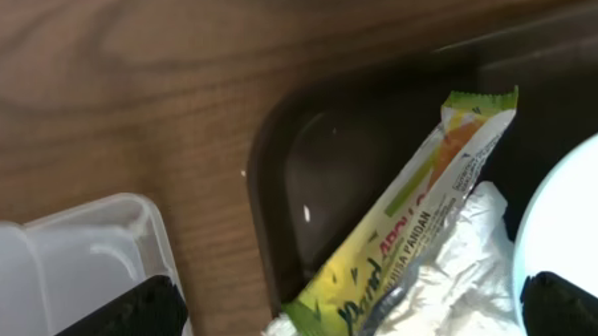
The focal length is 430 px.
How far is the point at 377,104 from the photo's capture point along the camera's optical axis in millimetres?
216

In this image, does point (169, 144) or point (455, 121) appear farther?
point (169, 144)

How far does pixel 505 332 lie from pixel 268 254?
4.41 inches

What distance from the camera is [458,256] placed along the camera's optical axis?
6.80 inches

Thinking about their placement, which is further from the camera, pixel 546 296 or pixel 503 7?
pixel 503 7

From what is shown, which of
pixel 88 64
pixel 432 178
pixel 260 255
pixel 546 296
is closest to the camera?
pixel 546 296

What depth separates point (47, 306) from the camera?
25.6cm

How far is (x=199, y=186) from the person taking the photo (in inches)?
9.50

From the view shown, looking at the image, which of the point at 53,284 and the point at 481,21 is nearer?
the point at 481,21

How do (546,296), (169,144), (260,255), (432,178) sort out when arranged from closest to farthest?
(546,296) < (432,178) < (260,255) < (169,144)

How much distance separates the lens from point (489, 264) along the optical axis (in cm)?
17.4

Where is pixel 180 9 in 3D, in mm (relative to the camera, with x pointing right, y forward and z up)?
(-68, 255, 92)

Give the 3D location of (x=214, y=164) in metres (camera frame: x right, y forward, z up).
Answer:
(-0.045, 0.240, 0.002)

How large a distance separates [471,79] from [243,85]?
0.121 m

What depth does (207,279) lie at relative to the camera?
0.772 feet

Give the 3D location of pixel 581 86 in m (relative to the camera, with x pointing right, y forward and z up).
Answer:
(0.134, 0.189, 0.038)

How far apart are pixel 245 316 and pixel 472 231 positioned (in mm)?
123

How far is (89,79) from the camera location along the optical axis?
269 mm

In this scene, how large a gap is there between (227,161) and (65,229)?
0.101 m

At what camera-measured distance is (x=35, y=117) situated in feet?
0.910

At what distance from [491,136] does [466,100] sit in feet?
0.121

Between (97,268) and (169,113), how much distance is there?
0.306ft

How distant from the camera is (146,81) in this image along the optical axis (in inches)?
10.13
